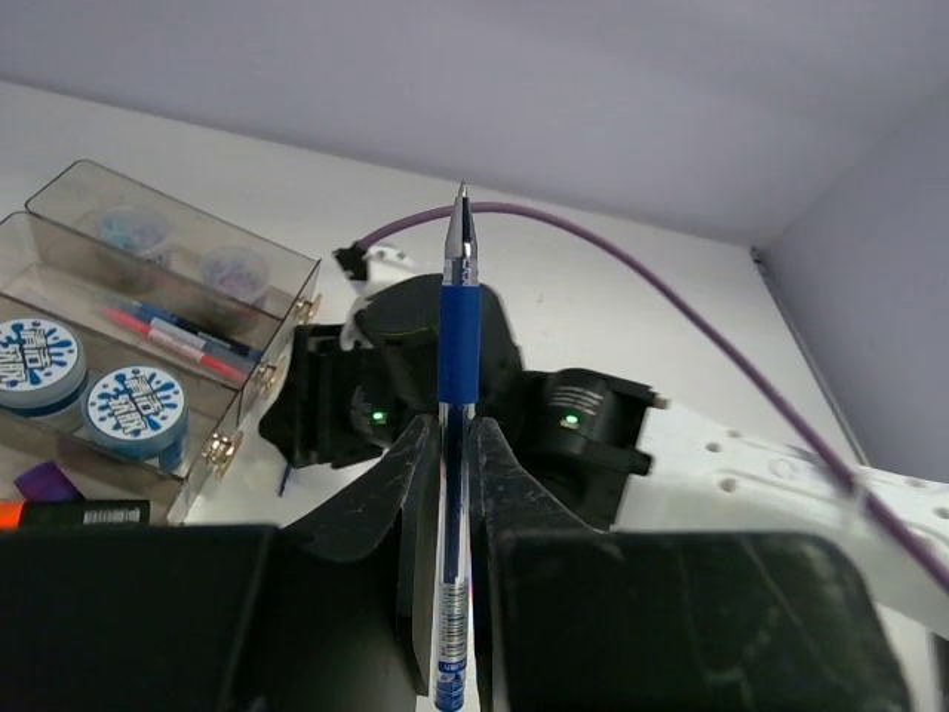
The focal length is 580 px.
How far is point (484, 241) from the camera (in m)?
0.747
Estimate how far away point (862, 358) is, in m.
0.865
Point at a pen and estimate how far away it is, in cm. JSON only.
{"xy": [460, 303], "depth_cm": 14.1}
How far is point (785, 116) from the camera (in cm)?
80.7
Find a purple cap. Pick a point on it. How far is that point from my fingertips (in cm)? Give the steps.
Where the fingertips would meet: pixel (456, 427), depth ≈ 14.9 cm
Purple cap: pixel (45, 482), depth ≈ 39.1 cm
Forward = object depth - fingertip depth = 39.1 - 14.9 = 24.2 cm
Right of the fingertips ≈ -29.0 cm
Down from the fingertips ≈ 6.4 cm
Total distance = √(forward² + right² + down²) = √(24.2² + (-29.0)² + 6.4²) = 38.3 cm
